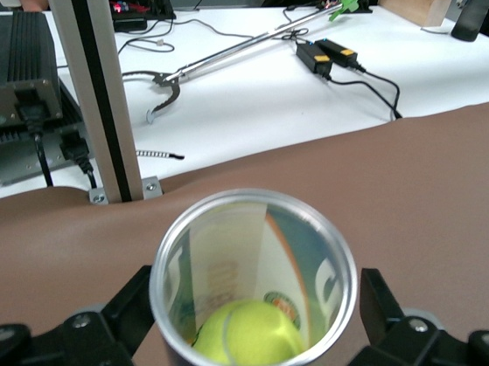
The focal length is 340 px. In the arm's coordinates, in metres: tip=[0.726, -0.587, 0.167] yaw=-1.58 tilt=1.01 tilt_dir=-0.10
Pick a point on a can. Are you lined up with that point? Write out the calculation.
Can: at (254, 248)
Where the gripper would land, going straight down: (258, 307)
Error right in the picture ≈ -0.005 m
Error up in the picture ≈ 0.019 m
Picture right, in the arm's axes = (cos(yaw), sin(yaw)) = (cos(-1.58), sin(-1.58)) = (-0.009, -1.000)
Picture up, in the arm's axes = (-sin(yaw), cos(yaw)) = (1.000, -0.009)
Move = error right × picture right + error up × picture up = -0.005 × (-0.009, -1.000) + 0.019 × (1.000, -0.009) = (0.019, 0.005) m
New position = tip + move = (0.726, -0.587) + (0.019, 0.005) = (0.745, -0.582) m
Length of the move = √(0.019² + 0.005²) = 0.01965 m
Lined up (within 0.02 m)? 0.01965 < 0.02, so yes
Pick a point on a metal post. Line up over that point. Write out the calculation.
Metal post: at (87, 79)
Where the gripper would land, going straight down: (258, 307)
Error right in the picture ≈ -0.158 m
Error up in the picture ≈ 0.180 m
Picture right, in the arm's axes = (cos(yaw), sin(yaw)) = (cos(-1.58), sin(-1.58)) = (-0.009, -1.000)
Picture up, in the arm's axes = (-sin(yaw), cos(yaw)) = (1.000, -0.009)
Move = error right × picture right + error up × picture up = -0.158 × (-0.009, -1.000) + 0.180 × (1.000, -0.009) = (0.181, 0.156) m
New position = tip + move = (0.726, -0.587) + (0.181, 0.156) = (0.907, -0.431) m
Length of the move = √(0.181² + 0.156²) = 0.239 m
Already lined up (within 0.02 m)? 0.239 ≥ 0.02, so no
